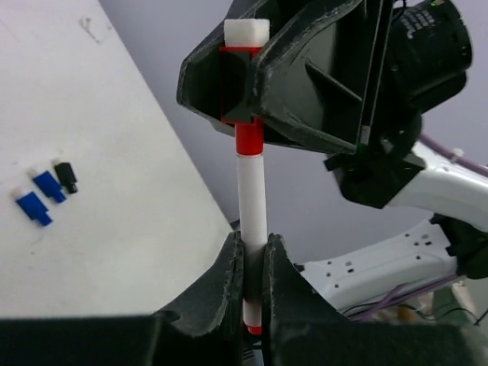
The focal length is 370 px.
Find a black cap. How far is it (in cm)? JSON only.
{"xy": [65, 175], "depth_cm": 37.5}
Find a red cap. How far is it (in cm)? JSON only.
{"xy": [248, 140], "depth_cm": 11.2}
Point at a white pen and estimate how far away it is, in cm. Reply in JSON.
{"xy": [252, 195], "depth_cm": 11.5}
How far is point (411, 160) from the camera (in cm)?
30.0
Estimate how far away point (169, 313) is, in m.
0.071
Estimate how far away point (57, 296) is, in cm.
31.9
